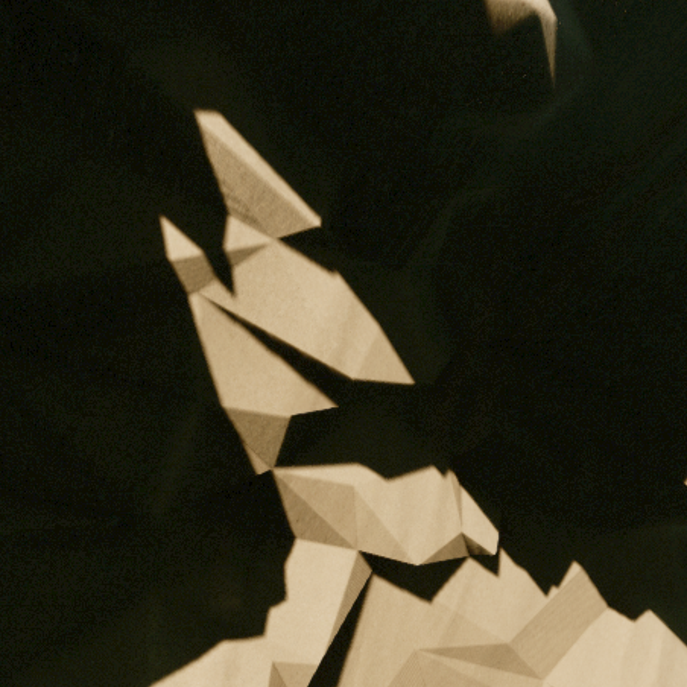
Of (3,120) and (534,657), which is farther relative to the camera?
(534,657)

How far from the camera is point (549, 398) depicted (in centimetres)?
392

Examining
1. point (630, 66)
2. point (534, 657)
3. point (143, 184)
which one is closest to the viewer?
point (630, 66)

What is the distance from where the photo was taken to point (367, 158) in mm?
2878

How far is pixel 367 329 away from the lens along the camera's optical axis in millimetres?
3175

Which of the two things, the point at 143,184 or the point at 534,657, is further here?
the point at 534,657

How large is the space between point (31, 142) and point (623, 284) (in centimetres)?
370

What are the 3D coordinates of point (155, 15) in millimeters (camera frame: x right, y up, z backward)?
(-953, 1626, -2599)

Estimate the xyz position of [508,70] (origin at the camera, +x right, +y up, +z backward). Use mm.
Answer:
(680, 1120, -2216)

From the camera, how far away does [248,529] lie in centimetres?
362

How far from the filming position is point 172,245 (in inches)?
109

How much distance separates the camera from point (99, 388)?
2.90 meters

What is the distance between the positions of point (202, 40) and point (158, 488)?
252cm

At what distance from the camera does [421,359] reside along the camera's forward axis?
3.43 meters

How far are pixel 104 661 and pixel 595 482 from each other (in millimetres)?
4108

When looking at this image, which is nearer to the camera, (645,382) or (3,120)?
(3,120)

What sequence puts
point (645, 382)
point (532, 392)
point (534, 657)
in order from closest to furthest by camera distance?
point (645, 382), point (532, 392), point (534, 657)

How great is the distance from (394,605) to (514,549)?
1244 mm

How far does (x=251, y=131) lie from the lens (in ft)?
9.15

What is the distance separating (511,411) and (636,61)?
239 cm

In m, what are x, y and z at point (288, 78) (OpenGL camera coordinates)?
(-0.31, 1.42, -2.82)

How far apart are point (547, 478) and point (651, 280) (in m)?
1.76

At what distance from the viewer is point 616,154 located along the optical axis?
2886mm
